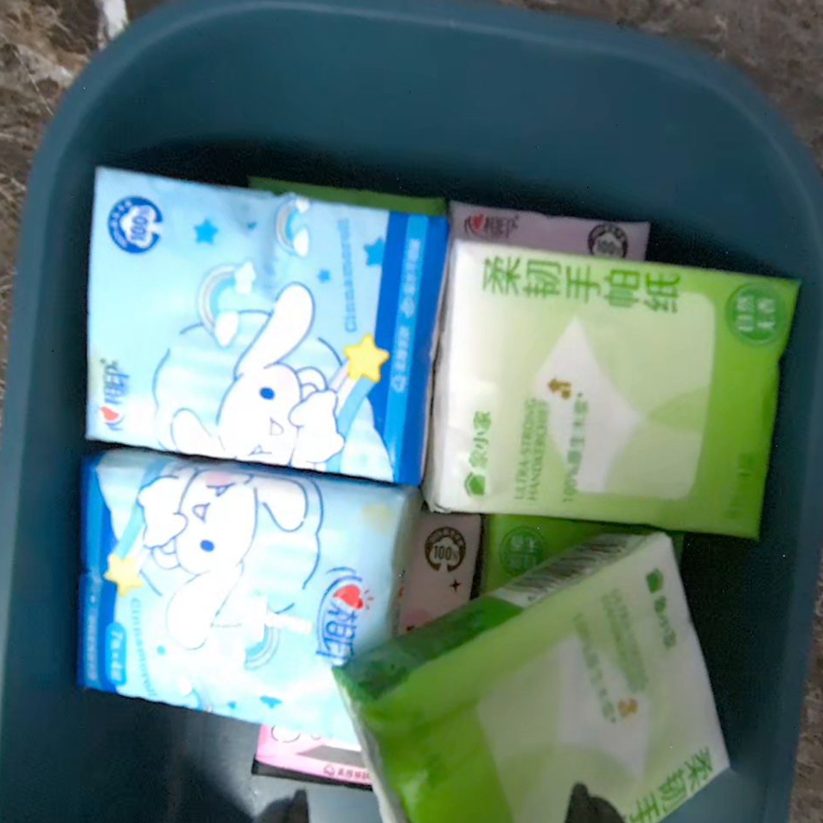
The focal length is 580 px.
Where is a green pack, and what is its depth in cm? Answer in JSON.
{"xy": [608, 364], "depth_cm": 11.7}
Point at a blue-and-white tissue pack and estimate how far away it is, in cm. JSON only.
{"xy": [262, 303], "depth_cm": 11.9}
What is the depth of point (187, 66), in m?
0.119
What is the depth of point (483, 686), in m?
0.105
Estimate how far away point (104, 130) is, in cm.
11.7
